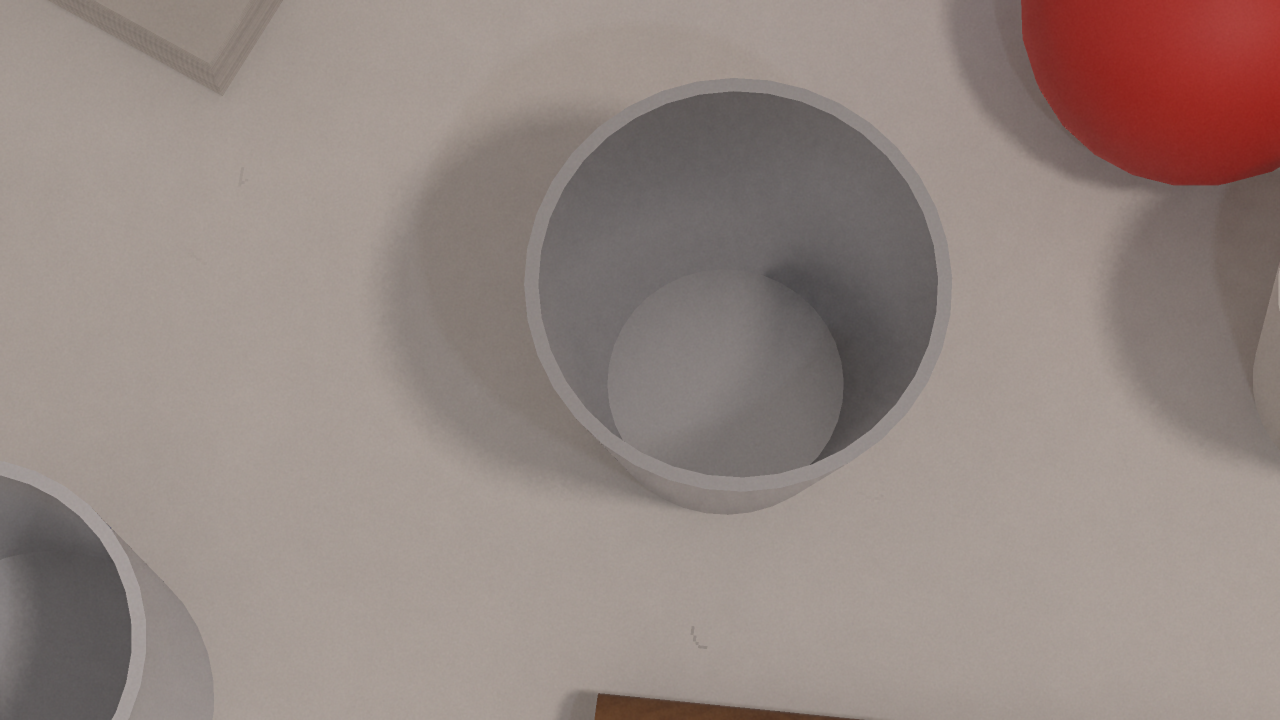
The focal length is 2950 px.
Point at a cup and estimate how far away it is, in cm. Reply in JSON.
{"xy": [737, 290], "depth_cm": 72.0}
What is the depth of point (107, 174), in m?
0.731
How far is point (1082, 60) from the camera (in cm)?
67.7
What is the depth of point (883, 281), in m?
0.666
